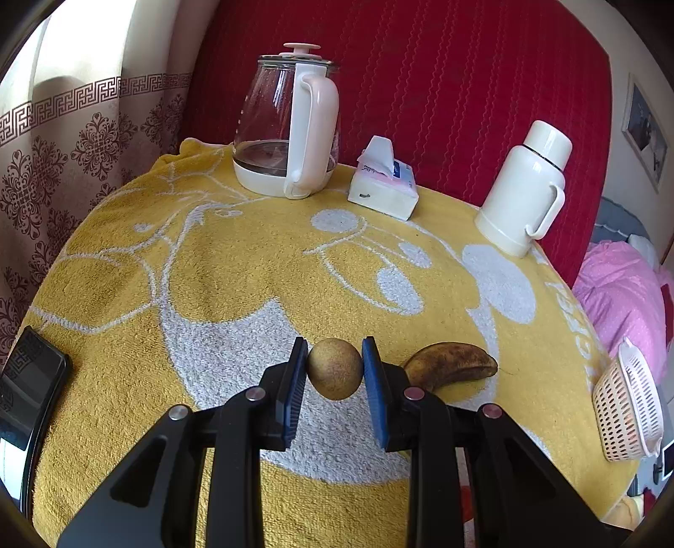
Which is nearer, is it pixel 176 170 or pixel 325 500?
pixel 325 500

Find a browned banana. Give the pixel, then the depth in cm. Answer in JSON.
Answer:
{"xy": [453, 363], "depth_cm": 15.9}

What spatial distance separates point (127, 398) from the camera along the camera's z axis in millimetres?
107

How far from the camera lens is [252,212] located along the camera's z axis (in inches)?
10.78

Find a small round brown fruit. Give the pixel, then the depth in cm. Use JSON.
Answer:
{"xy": [334, 368], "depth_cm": 11.1}

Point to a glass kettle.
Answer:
(291, 122)

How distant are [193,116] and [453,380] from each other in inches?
37.10

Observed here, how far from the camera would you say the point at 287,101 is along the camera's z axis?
0.246 metres

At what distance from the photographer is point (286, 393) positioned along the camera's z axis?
0.080m

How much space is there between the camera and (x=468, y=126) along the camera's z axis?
0.638 meters

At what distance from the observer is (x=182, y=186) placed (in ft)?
0.923

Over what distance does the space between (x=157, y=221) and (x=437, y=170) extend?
755 mm

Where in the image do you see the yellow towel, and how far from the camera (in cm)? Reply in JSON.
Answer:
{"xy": [209, 260], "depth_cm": 20.4}

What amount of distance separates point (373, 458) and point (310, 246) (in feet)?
0.623

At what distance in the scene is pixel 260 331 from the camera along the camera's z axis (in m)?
0.174

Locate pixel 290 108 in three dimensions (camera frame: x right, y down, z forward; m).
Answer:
(-0.051, -0.197, 0.251)

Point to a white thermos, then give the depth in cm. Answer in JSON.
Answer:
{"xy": [526, 189], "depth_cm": 31.4}

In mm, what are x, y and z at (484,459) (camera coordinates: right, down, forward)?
(42, 50, 50)

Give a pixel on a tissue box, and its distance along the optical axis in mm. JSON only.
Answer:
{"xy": [384, 185], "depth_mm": 323}

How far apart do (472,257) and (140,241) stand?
1.303 ft

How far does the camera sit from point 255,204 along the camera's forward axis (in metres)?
0.289

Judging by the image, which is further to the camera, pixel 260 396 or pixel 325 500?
pixel 325 500

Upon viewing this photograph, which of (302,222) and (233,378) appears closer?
(233,378)
